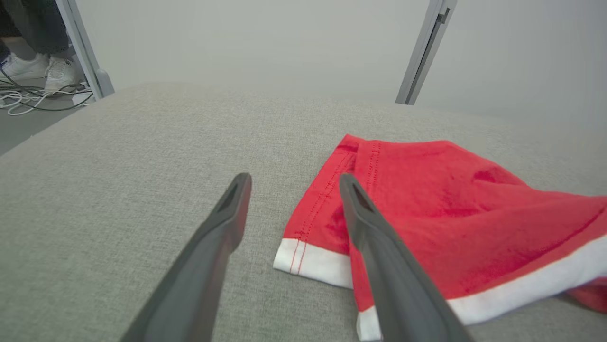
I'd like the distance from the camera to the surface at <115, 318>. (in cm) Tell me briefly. In this image, the depth of the surface at <115, 318> is roughly 13.1 centimetres.
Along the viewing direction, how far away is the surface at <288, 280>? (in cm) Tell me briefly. Relative to the camera, the surface at <288, 280> sits at a depth of 15.4 centimetres.
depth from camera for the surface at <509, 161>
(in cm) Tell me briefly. Looking through the camera, the surface at <509, 161> is about 26.8 centimetres away.
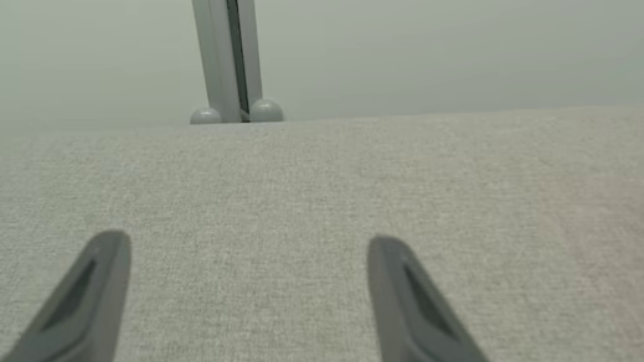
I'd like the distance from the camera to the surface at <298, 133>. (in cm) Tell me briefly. In this image, the depth of the surface at <298, 133> is roughly 40.7 centimetres.
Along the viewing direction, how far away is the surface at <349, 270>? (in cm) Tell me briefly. Relative to the camera, the surface at <349, 270> sits at a depth of 26.7 centimetres.
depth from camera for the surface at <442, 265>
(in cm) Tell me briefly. Looking through the camera, the surface at <442, 265> is about 26.8 centimetres away.
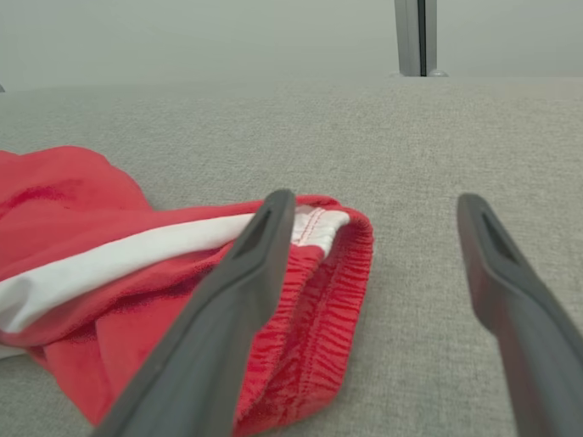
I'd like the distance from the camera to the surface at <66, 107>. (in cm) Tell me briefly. In this image, the depth of the surface at <66, 107> is roughly 50.4 centimetres.
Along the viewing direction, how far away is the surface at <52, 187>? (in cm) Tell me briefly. Relative to the camera, the surface at <52, 187> sits at a depth of 25.4 centimetres.
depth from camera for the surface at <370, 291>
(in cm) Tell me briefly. Looking through the camera, the surface at <370, 291> is about 19.9 centimetres away.
